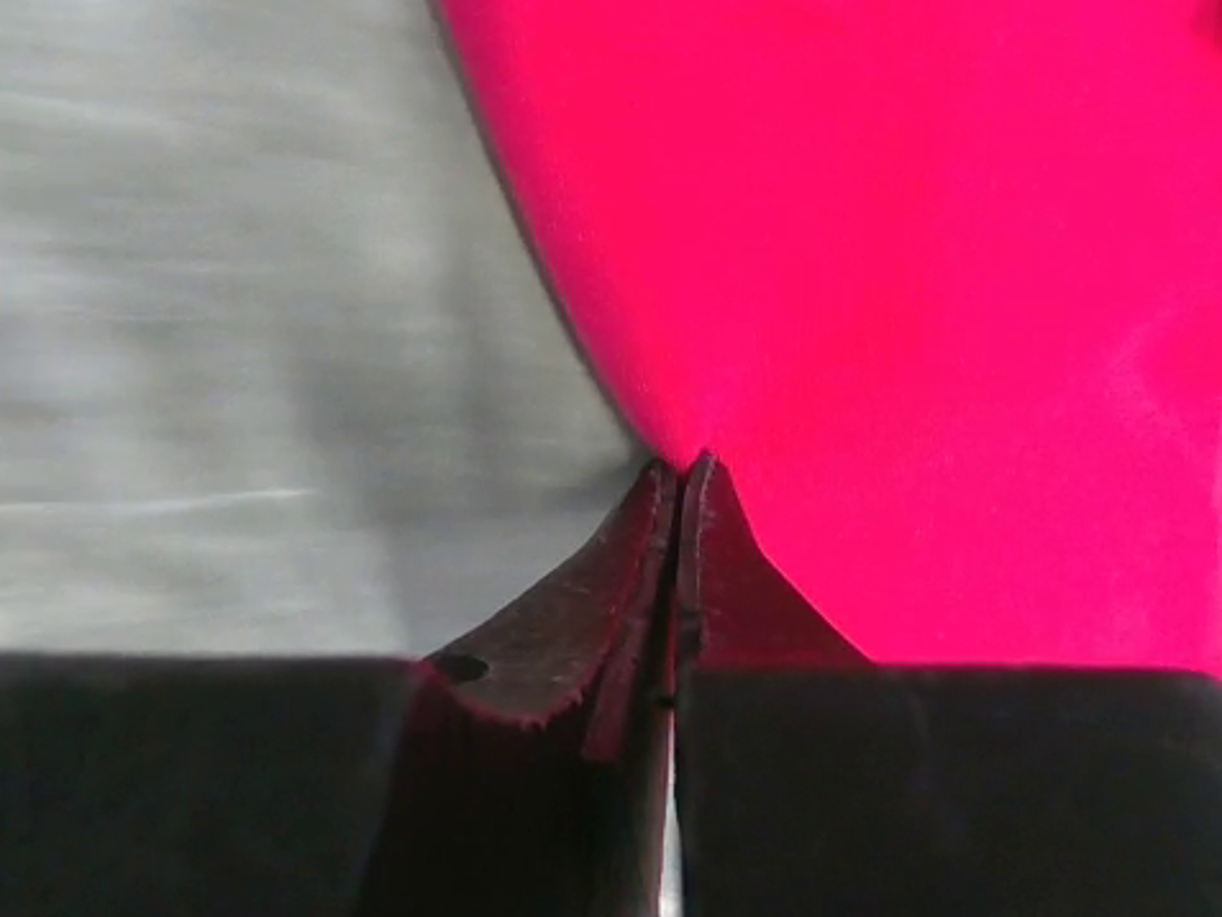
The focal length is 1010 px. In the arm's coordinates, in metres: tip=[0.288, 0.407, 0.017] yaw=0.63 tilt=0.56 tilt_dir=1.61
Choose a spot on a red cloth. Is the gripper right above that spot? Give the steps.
Red cloth: at (1002, 139)
Where the gripper would land: (681, 479)
Offset right in the picture: about 0.049 m
Offset up in the picture: about 0.047 m
Picture right, in the arm's axes = (cos(yaw), sin(yaw)) = (cos(0.63), sin(0.63)) = (0.808, 0.589)
Picture up, in the arm's axes = (-sin(yaw), cos(yaw)) = (-0.589, 0.808)
Move = offset right * picture right + offset up * picture up = 0.049 * (0.808, 0.589) + 0.047 * (-0.589, 0.808) = (0.012, 0.067) m
Goal = tip + move = (0.288, 0.407) + (0.012, 0.067) = (0.300, 0.474) m
Distance to move = sqrt(0.012^2 + 0.067^2) = 0.068 m
Lined up (within 0.02 m)? 0.068 >= 0.02, so no
